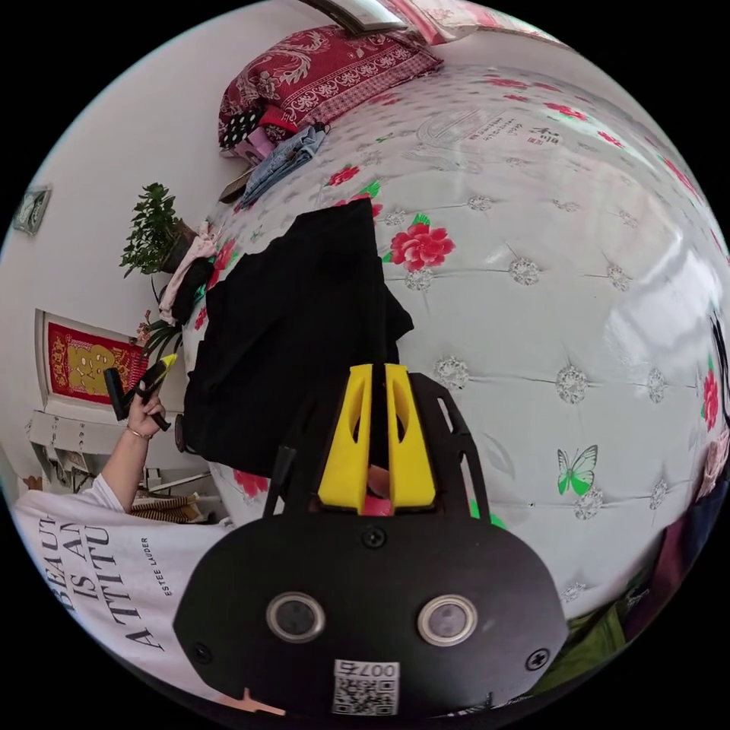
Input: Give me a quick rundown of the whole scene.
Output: A fisheye view looks past a black gripper with yellow fingers at a white tufted surface printed with red flowers, with a piece of black fabric lying on it. On the left, a person in a white printed shirt holds up another black and yellow device. Behind are a white wall with a leafy plant near it, and a pile of fabrics including a red patterned one at the top.
Input: Which is closest to the camera between pixel 203,301 and the red printed flower at 420,246?
Output: The red printed flower at 420,246
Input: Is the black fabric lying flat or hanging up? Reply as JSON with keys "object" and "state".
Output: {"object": "black fabric", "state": "lying flat"}
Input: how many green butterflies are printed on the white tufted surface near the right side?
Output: Just one
